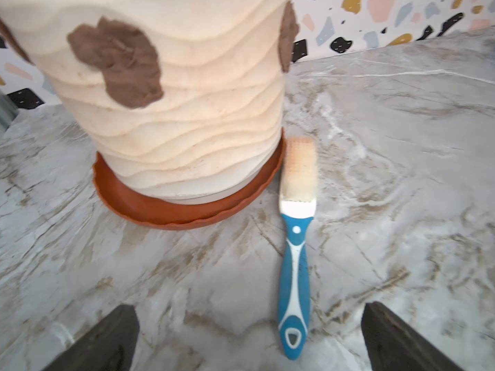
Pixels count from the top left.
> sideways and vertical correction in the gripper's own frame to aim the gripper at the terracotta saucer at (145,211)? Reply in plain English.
To line the gripper up with the terracotta saucer at (145,211) in its own frame, it should move 10.2 cm left and 3.6 cm down.
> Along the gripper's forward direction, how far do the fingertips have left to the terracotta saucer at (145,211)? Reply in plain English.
Ignoring sideways offset, the terracotta saucer at (145,211) is ahead of the fingertips along the approach axis by 12.8 cm.
